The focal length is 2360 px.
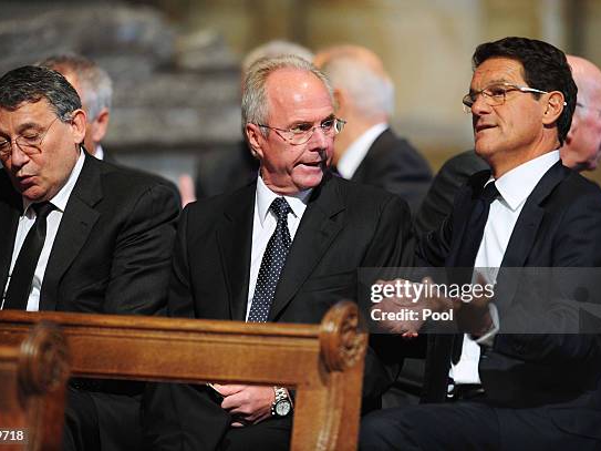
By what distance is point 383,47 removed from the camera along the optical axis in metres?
16.4

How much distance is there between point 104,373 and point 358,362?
0.80m

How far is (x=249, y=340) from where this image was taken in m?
6.24

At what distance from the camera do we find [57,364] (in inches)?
217

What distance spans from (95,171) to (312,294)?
1.23 metres

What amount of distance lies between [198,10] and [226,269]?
30.3 feet

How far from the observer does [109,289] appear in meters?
8.16

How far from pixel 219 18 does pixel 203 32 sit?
67cm

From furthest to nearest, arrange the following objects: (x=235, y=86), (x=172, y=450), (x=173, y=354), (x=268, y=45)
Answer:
1. (x=235, y=86)
2. (x=268, y=45)
3. (x=172, y=450)
4. (x=173, y=354)

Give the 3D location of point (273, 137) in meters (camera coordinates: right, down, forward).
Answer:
(-0.09, -0.30, 8.04)

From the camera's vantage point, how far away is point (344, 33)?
54.4 ft

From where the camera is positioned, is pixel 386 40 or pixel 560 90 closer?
pixel 560 90

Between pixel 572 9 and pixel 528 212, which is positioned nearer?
pixel 528 212

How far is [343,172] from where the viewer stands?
12.4 m

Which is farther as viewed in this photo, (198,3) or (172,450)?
(198,3)

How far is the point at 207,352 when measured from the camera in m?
6.30

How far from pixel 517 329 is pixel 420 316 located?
591mm

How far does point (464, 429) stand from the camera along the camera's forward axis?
22.3 ft

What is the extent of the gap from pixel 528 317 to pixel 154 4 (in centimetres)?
1056

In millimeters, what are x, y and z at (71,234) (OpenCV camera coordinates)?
(-791, 31, 8159)

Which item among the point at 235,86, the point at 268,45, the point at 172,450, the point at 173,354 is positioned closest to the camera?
the point at 173,354

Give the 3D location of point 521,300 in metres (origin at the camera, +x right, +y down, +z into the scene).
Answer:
(0.64, 0.22, 6.84)

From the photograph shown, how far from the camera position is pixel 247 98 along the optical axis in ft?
27.1
